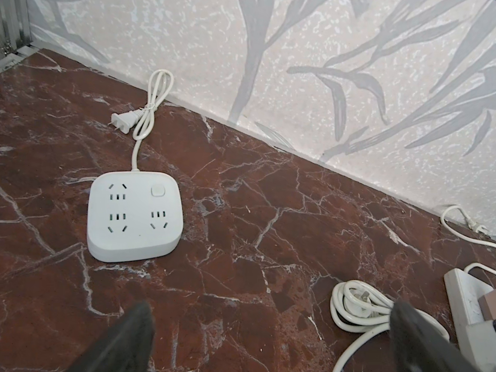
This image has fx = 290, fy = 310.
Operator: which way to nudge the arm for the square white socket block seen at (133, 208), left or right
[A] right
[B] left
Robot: [B]
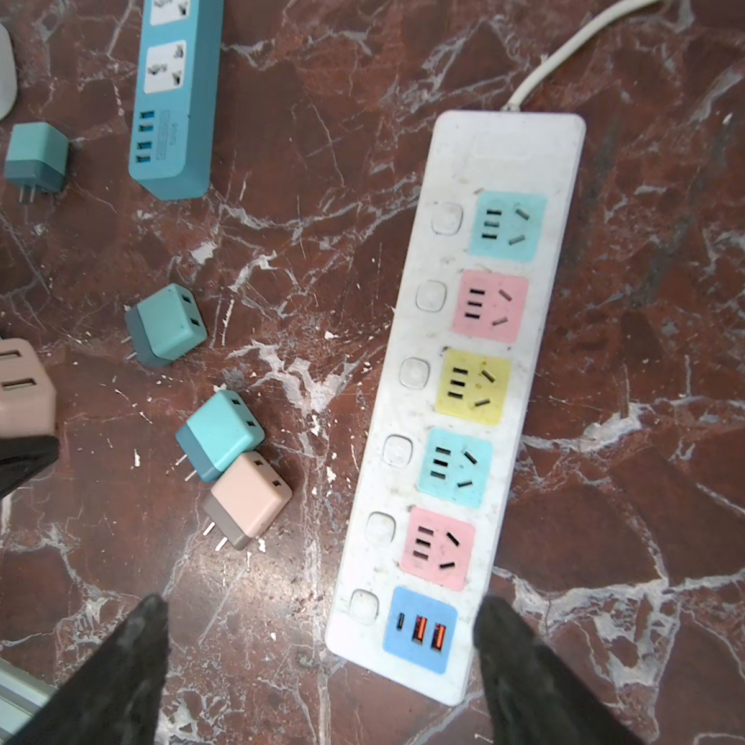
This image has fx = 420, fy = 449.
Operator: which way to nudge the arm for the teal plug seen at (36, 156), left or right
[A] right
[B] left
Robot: [B]
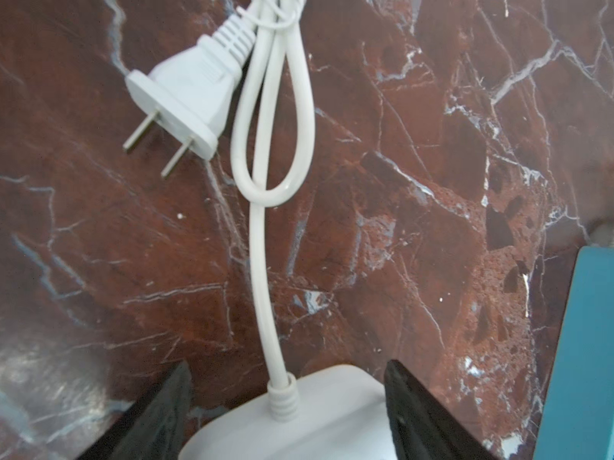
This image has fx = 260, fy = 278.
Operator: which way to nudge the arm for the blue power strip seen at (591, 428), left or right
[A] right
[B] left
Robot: [A]
